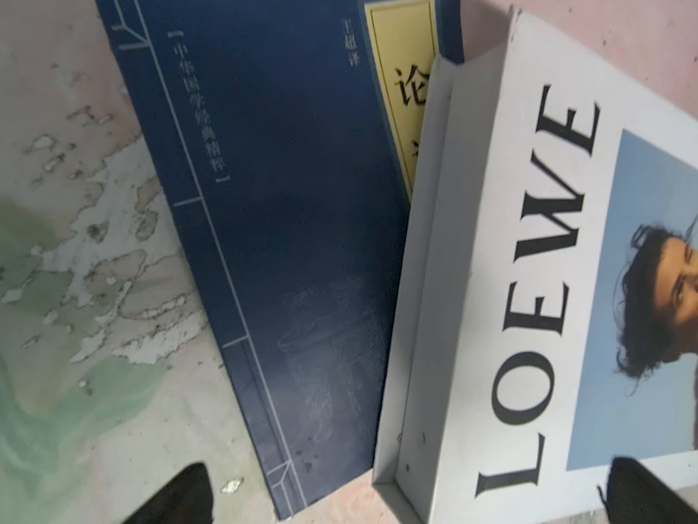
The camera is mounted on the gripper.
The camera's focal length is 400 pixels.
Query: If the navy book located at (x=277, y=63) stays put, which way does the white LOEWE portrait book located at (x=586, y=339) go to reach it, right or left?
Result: Left.
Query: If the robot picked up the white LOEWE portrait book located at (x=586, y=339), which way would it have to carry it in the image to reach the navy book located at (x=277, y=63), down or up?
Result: Up.
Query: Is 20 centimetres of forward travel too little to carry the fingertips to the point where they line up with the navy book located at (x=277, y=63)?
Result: Nope.
